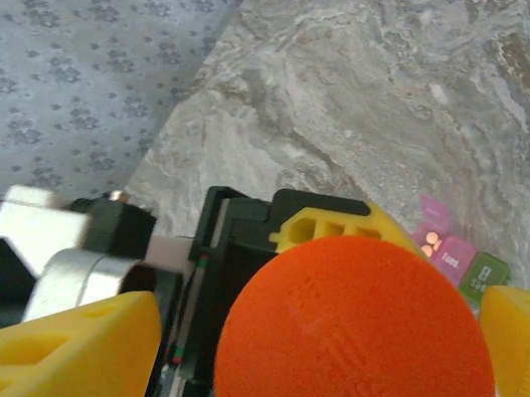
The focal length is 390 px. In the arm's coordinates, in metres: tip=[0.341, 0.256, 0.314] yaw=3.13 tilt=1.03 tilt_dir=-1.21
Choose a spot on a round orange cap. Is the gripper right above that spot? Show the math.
Round orange cap: pixel (354, 330)
Where the gripper would land: (319, 307)
Error right in the image ≈ 0.018 m
Error up in the image ≈ -0.007 m
Image right, in the arm's axes = (cos(yaw), sin(yaw)) = (cos(3.13), sin(3.13)) = (-1.000, 0.012)
Image up, in the arm's axes = (-sin(yaw), cos(yaw)) = (-0.012, -1.000)
Move = error right · image right + error up · image up = 0.018 · (-1.000, 0.012) + (-0.007) · (-0.012, -1.000) = (-0.018, 0.007) m
Goal = tip + move = (0.341, 0.256) + (-0.018, 0.007) = (0.323, 0.263) m
Length of the move = √((-0.018)² + 0.007²) = 0.019 m
Lined up (within 0.02 m)? 0.019 < 0.02, so yes
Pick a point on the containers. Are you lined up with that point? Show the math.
Containers: pixel (455, 260)
Where the gripper would land: (319, 307)
Error right in the image ≈ -0.023 m, ignoring height (the point only appears right of the landing spot because of the viewpoint)
Error up in the image ≈ 0.066 m
Image right, in the arm's axes = (cos(yaw), sin(yaw)) = (cos(3.13), sin(3.13)) = (-1.000, 0.012)
Image up, in the arm's axes = (-sin(yaw), cos(yaw)) = (-0.012, -1.000)
Move = error right · image right + error up · image up = -0.023 · (-1.000, 0.012) + 0.066 · (-0.012, -1.000) = (0.022, -0.066) m
Goal = tip + move = (0.341, 0.256) + (0.022, -0.066) = (0.363, 0.190) m
Length of the move = √(0.022² + (-0.066)²) = 0.070 m
Lined up (within 0.02 m)? 0.070 ≥ 0.02, so no
